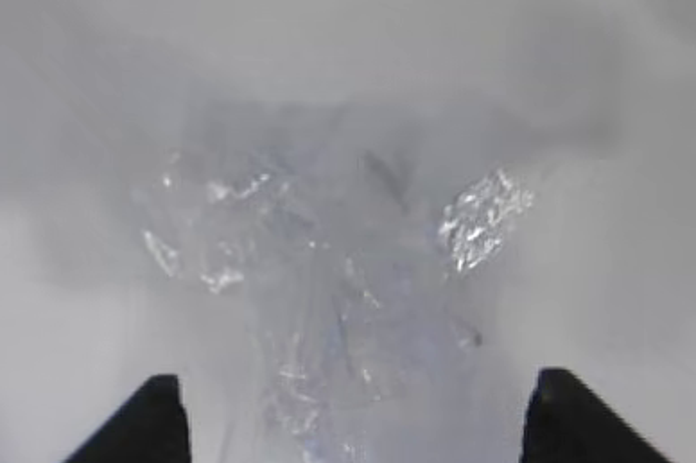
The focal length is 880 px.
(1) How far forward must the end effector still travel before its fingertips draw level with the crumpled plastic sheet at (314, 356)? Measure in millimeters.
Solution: 62 millimeters.
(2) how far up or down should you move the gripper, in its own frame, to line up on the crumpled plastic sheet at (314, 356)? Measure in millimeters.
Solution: 35 millimeters down.
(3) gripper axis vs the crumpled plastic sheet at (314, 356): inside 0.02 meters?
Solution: No
